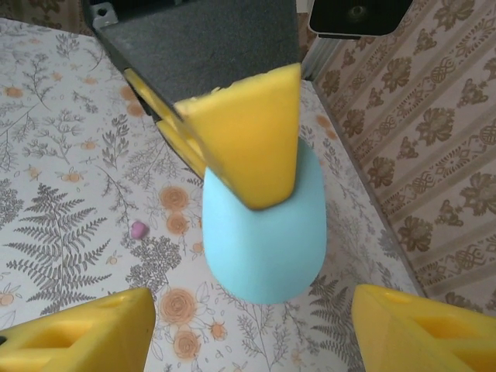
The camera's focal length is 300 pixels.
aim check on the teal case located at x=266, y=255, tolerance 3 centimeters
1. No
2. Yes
2. Yes
